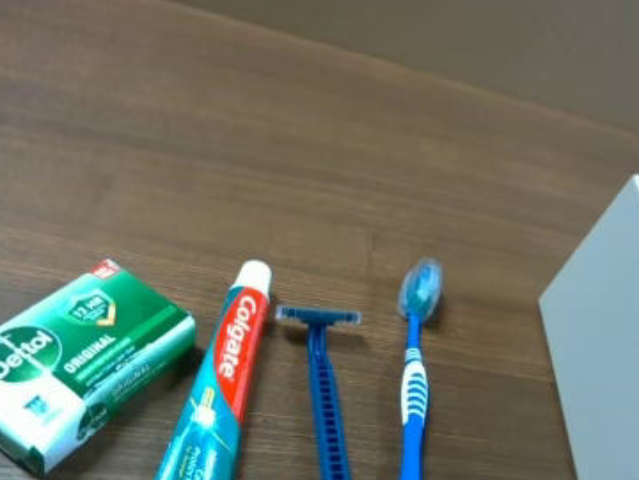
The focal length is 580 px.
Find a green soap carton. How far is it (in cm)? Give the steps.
Location: (34, 384)
Edge pixels: (23, 311), (112, 412)
Size in pixels = √((112 - 23)² + (412 - 311)²) = 135 px
Actual size ≈ 5.4 cm
Distance from the camera = focal length · actual size / size in pixels = 580 · 5.4 / 135 = 23.2 cm
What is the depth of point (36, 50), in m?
0.417
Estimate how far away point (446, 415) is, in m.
0.296
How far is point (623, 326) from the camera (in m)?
0.279
